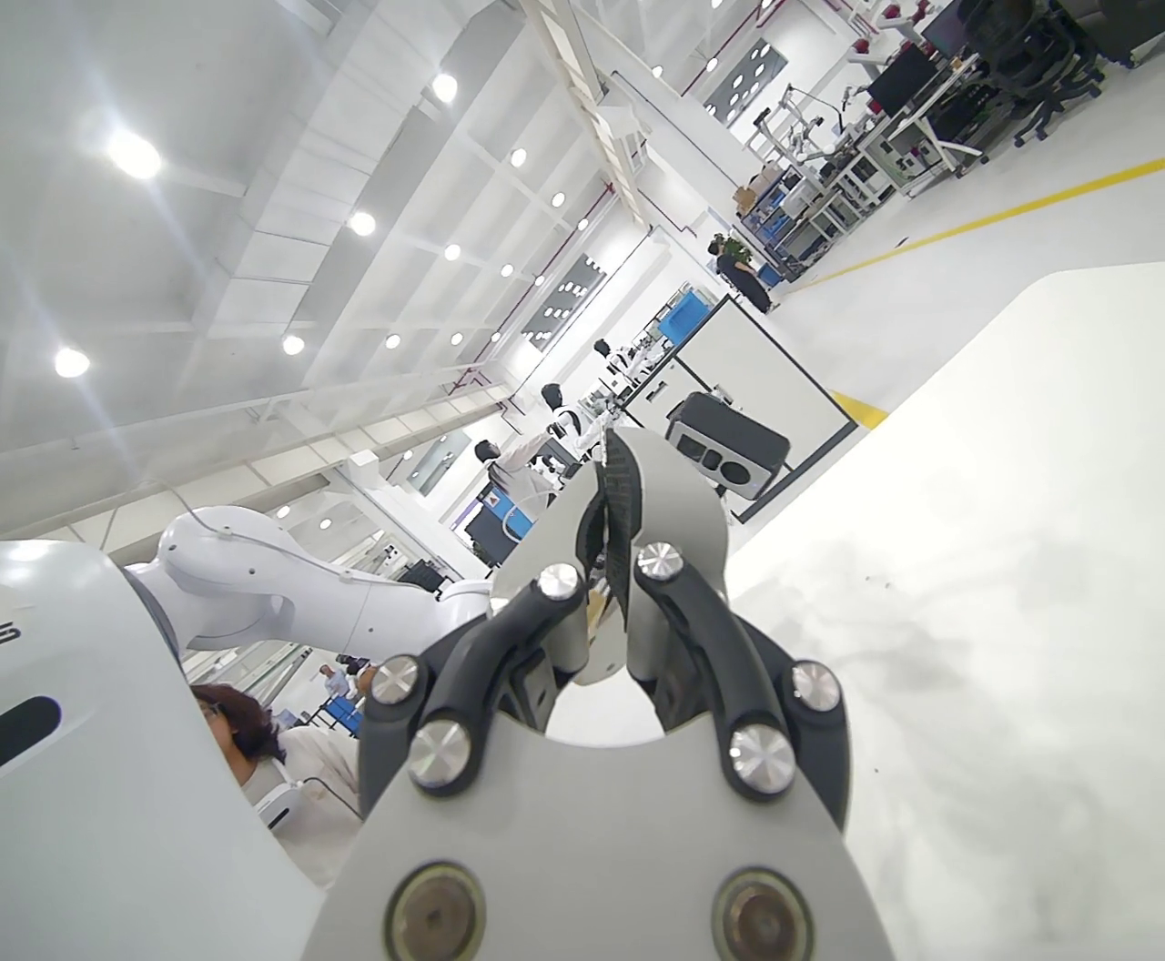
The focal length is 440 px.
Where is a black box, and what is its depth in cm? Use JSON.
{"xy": [729, 444], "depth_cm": 24.4}
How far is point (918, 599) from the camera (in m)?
0.310
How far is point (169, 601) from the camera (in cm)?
37.6
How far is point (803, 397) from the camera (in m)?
2.241
